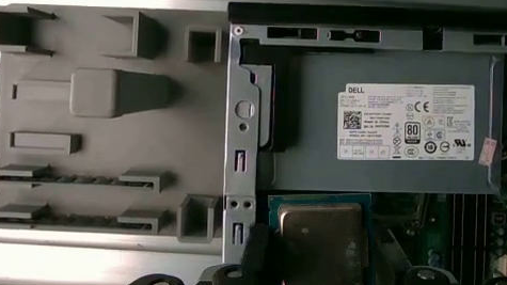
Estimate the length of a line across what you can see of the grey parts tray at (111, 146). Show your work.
True span ≈ 19.3 cm
Opposite edges: (100, 230), (108, 9)
Apparent span = √((108 − 100)² + (230 − 9)²) = 221 px
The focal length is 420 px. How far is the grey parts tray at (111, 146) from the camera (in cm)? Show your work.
Depth = focal length × true span / apparent span = 420 × 19.3 / 221 = 36.7 cm
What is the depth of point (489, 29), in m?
0.228
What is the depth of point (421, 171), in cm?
23.7
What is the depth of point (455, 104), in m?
0.237
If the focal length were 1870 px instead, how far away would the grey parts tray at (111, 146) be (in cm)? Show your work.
Depth = focal length × true span / apparent span = 1870 × 19.3 / 221 = 163.3 cm
